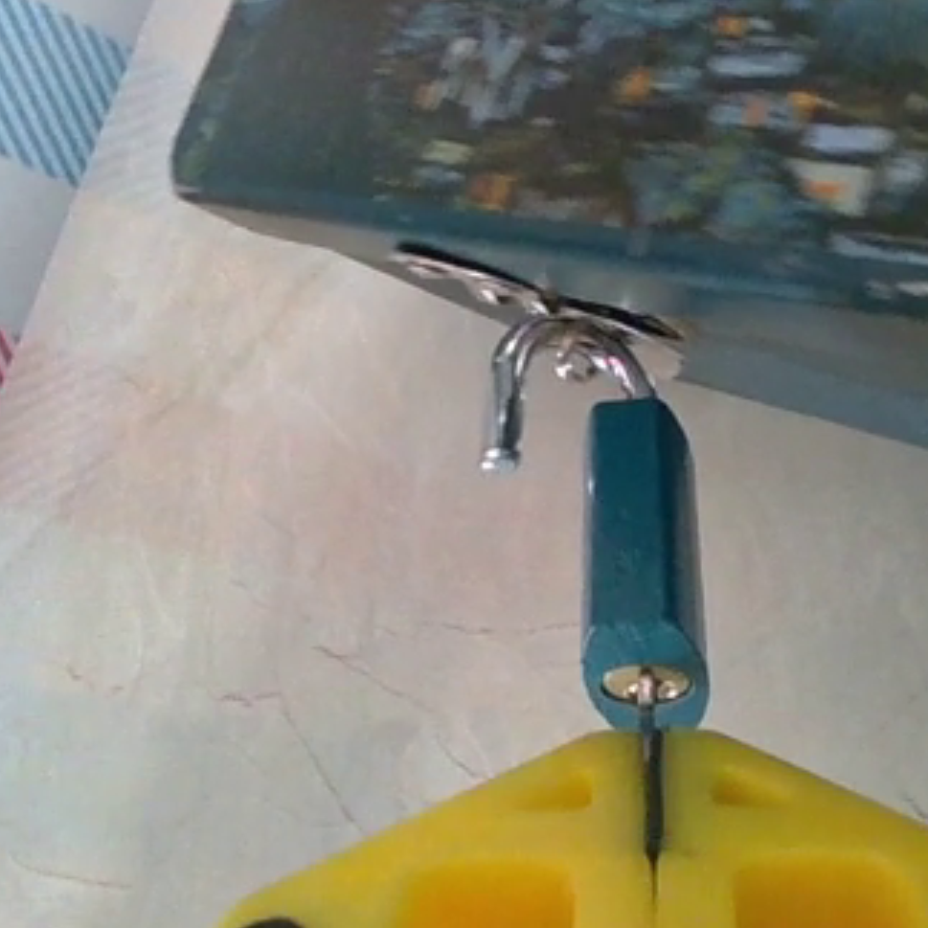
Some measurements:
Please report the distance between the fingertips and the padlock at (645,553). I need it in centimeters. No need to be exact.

around 2cm

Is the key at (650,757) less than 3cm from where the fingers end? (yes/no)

yes

